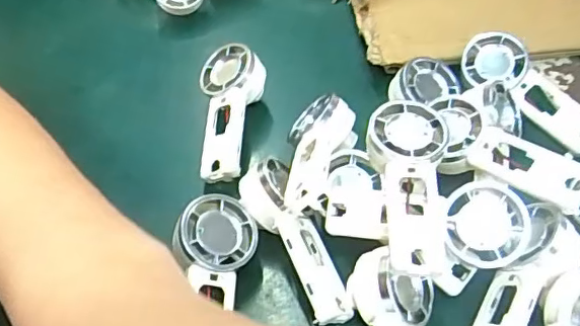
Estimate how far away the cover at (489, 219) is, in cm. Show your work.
Endpoints: (488, 180), (488, 269)
True size: about 4.1 cm
Size in the image = 269 - 180 = 89 px
Focal length: about 580 px
Depth = focal length * true size / size in the image = 580 * 4.1 / 89 = 26.7 cm
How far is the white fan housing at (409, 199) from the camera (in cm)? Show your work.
Endpoints: (408, 100), (404, 273)
True size: about 8.3 cm
Size in the image = sqrt((408 - 404)^2 + (273 - 100)^2) = 173 px
Depth = focal length * true size / size in the image = 580 * 8.3 / 173 = 27.8 cm
